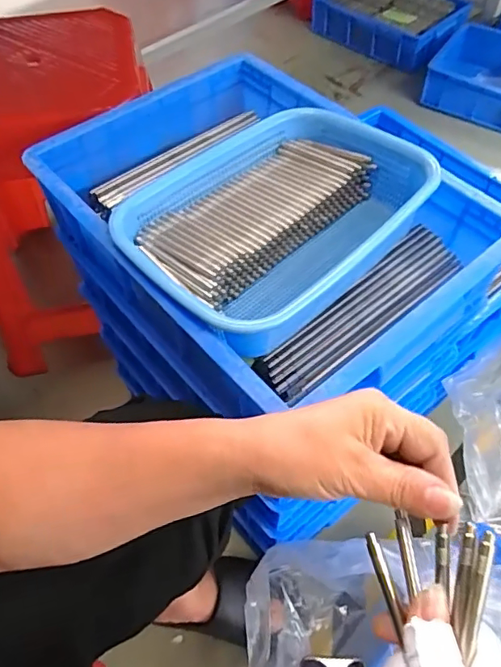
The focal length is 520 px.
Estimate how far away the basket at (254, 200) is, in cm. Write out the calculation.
Edge pixels: (171, 298), (379, 129)
Real size ≈ 26.0 cm
Apparent size = √((379 − 171)² + (298 − 129)²) = 268 px
Depth = focal length × real size ÷ apparent size = 520 × 26.0 ÷ 268 = 50.4 cm
